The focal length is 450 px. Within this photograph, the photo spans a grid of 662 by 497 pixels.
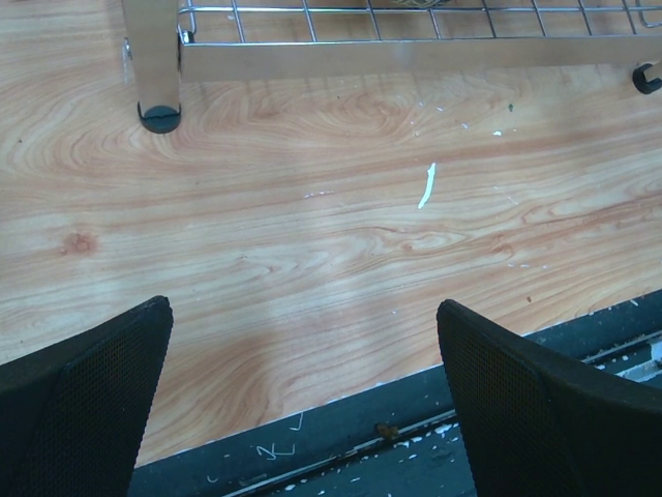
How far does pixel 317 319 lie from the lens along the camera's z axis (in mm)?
254

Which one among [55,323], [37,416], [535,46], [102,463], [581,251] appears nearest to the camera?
[37,416]

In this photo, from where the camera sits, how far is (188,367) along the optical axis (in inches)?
8.94

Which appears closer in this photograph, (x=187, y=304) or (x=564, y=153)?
(x=187, y=304)

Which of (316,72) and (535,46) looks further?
(535,46)

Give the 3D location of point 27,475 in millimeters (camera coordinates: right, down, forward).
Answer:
(-51, 38, 71)

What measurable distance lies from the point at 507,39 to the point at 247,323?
0.200 metres

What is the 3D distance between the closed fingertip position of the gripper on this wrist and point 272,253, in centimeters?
10.7

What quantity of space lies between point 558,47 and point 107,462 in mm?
288

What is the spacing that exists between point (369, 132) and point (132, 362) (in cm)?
21.5

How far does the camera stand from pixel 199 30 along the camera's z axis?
10.25 inches

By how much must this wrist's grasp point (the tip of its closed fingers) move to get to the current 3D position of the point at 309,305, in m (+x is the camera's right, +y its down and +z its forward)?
(-0.002, 0.013, 0.105)

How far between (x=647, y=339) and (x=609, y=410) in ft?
1.115

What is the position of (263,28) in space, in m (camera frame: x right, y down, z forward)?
(-0.042, -0.136, 0.274)

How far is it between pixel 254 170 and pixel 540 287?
0.204 meters

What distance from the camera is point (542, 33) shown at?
349 mm

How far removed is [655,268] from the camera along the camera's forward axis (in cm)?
34.5

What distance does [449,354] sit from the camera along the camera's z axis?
14.0 centimetres

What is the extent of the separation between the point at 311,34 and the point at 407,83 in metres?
0.073

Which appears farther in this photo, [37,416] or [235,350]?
[235,350]

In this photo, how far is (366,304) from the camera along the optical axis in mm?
265

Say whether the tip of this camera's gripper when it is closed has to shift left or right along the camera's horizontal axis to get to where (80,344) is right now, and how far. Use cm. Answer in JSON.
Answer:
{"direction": "left", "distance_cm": 4.7}

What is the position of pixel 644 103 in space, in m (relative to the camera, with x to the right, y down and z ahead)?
(0.252, -0.117, 0.373)

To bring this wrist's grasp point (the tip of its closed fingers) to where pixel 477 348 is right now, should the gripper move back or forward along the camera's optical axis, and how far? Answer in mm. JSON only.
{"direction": "back", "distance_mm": 31}

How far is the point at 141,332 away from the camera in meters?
0.121

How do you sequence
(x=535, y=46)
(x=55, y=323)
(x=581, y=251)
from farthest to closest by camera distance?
(x=581, y=251) > (x=535, y=46) > (x=55, y=323)

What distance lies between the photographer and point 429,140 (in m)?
0.300
